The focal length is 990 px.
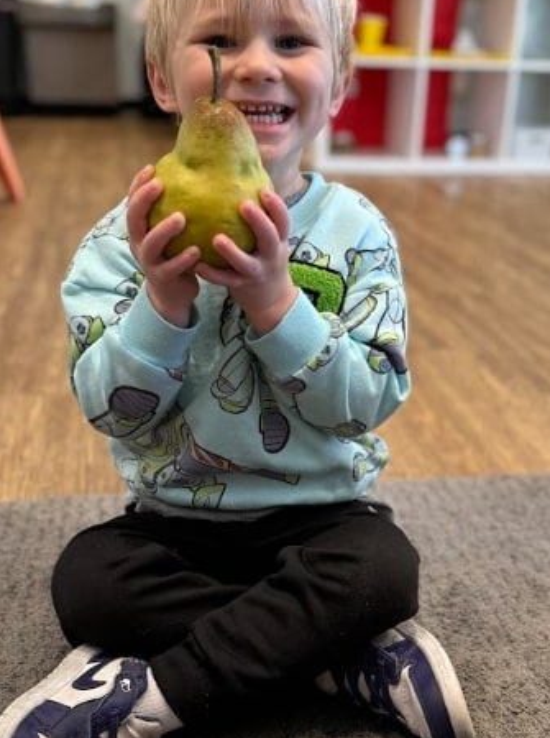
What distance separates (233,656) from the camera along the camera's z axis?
0.70m

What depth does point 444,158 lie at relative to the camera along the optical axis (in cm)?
322

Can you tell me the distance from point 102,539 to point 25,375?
2.28 ft

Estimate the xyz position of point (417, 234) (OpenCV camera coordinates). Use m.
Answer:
(0.33, -0.32, 2.32)

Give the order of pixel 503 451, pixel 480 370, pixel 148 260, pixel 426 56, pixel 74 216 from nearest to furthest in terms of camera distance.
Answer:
pixel 148 260, pixel 503 451, pixel 480 370, pixel 74 216, pixel 426 56

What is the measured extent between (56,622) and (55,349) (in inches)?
29.5

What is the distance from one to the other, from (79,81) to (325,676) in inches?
157

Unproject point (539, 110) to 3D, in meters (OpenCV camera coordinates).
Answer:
(0.93, -0.91, 3.49)

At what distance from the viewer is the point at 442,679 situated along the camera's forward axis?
2.26 ft

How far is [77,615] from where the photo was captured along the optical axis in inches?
29.1

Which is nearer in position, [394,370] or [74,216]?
[394,370]

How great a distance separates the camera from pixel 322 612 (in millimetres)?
706

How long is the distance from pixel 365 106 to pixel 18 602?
9.01ft

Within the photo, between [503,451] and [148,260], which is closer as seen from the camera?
[148,260]

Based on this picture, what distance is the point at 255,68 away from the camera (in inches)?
27.3

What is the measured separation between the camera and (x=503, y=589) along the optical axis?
898mm

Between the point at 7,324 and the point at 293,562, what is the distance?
1.04 meters

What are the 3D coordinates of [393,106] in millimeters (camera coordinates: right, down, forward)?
(392, -869, 3296)

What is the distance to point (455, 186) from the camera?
117 inches

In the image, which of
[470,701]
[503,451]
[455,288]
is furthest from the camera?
[455,288]

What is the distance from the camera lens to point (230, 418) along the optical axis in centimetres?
74

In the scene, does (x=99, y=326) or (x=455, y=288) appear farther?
(x=455, y=288)

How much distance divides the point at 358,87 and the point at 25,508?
2.56 m
